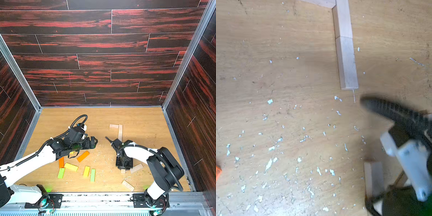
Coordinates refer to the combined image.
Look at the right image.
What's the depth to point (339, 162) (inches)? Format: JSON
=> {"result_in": 12.5}
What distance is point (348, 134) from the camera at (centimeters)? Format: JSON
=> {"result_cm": 33.6}
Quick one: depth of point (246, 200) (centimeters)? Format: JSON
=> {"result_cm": 23.1}
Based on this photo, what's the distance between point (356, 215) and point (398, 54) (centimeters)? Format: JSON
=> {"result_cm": 32.3}
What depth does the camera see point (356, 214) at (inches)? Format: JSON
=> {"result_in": 12.9}
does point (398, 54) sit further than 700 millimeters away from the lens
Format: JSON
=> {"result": false}
